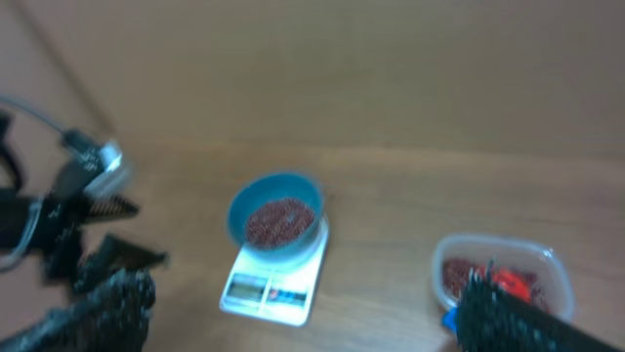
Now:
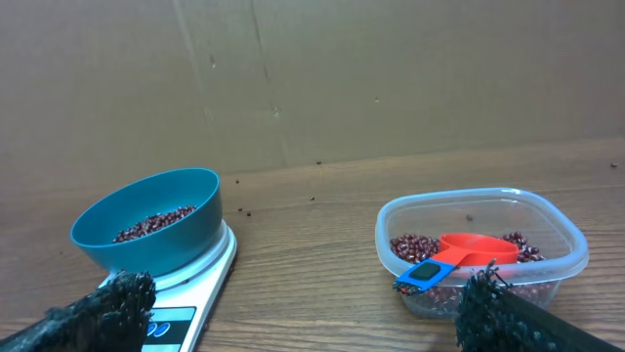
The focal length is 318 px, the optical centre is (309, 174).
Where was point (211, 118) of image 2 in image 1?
[299, 101]
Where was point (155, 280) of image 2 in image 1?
[281, 263]
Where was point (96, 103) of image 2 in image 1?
[200, 77]
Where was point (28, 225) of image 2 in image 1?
[162, 174]
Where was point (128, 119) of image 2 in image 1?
[227, 93]
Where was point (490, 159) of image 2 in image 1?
[544, 173]
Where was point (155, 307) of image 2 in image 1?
[283, 281]
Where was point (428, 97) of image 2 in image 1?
[502, 109]
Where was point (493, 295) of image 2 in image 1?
on the gripper
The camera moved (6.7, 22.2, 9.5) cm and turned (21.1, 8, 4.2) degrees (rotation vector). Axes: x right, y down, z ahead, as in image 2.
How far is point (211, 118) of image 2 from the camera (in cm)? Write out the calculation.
Same point in image 1: (299, 101)
Lens distortion: small
Corrected for the turn = (299, 101) rotated by (-21.1, -8, -4.2) degrees = (253, 222)
Disparity in y = 222 - 118 = 104 px
Pixels from centre = 222 - 174 = 48 px
Depth = (focal length · move down - pixels from centre · move ahead) / disparity = (318 · 22.2 - 48 · 9.5) / 104 = (7059.6 - 456) / 104 = 6603.6 / 104 = 63.5 cm
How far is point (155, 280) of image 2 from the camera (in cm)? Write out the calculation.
Same point in image 1: (281, 263)
Lens distortion: small
Corrected for the turn = (281, 263) rotated by (-21.1, -8, -4.2) degrees = (237, 420)
Disparity in y = 420 - 280 = 140 px
Pixels from centre = 420 - 174 = 246 px
Depth = (focal length · move down - pixels from centre · move ahead) / disparity = (318 · 22.2 - 246 · 9.5) / 140 = (7059.6 - 2337) / 140 = 4722.6 / 140 = 33.7 cm
